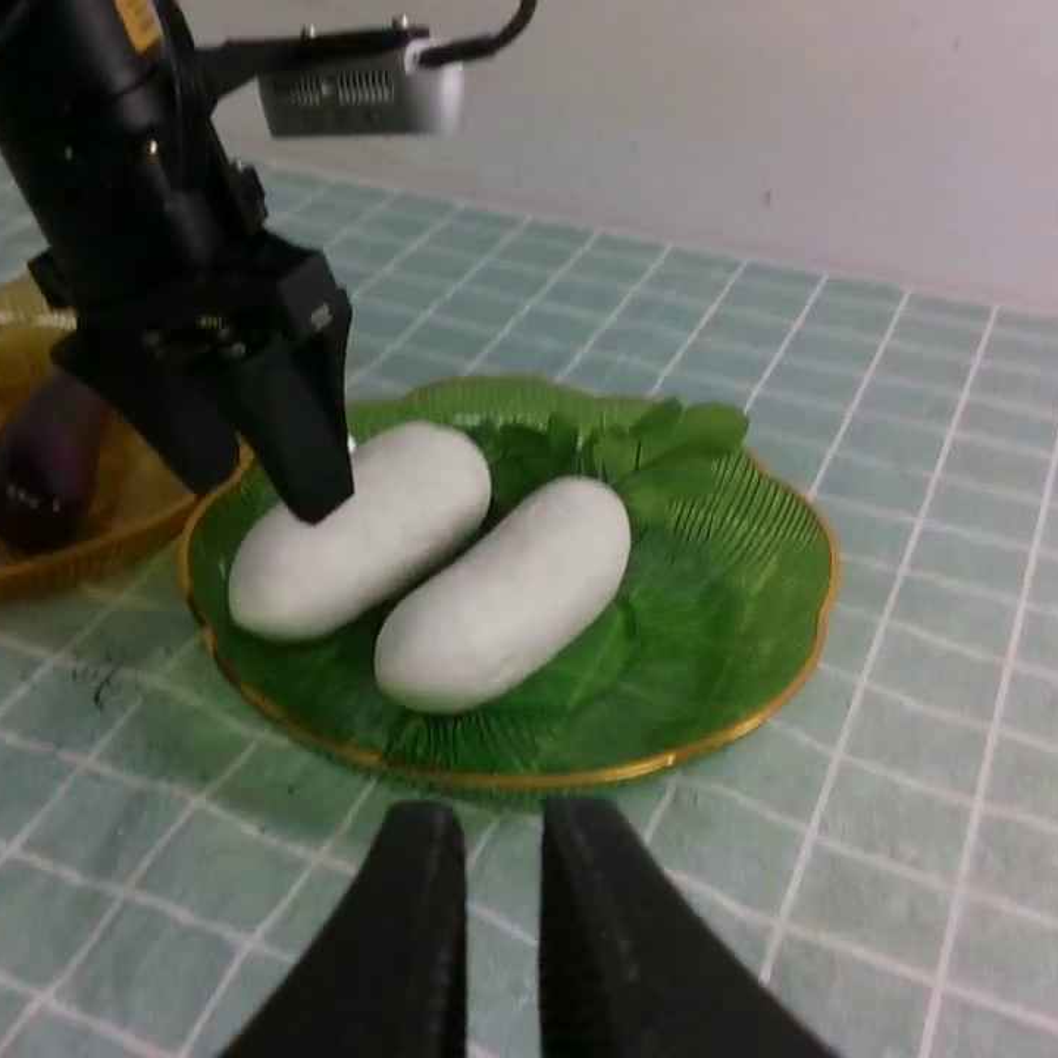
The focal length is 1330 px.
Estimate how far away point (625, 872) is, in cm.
9.9
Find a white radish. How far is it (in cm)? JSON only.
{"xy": [470, 634], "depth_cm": 47.1}
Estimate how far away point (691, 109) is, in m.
0.792
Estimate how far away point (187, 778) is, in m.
0.467
